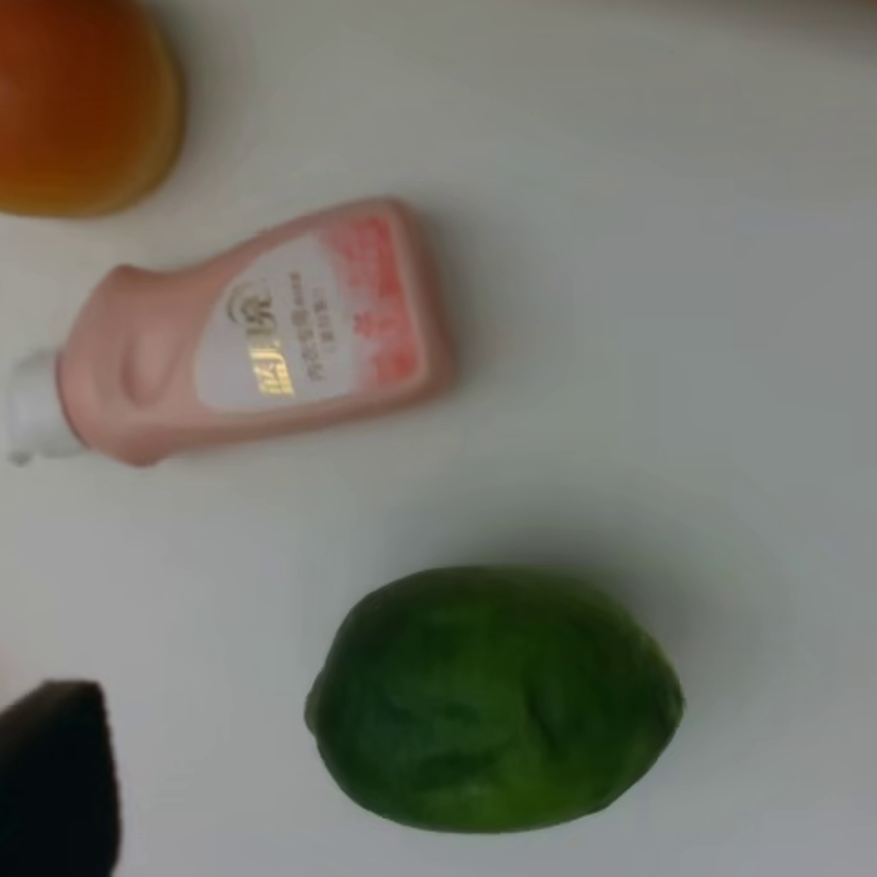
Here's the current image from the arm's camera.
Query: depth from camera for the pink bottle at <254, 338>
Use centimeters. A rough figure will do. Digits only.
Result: 28
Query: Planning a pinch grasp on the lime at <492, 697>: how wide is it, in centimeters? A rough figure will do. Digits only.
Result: 6
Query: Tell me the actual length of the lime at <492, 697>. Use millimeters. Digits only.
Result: 88
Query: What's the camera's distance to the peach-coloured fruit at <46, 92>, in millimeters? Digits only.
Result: 268
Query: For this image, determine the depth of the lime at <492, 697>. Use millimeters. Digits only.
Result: 242
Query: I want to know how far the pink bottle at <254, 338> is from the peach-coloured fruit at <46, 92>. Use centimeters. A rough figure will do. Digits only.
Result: 8
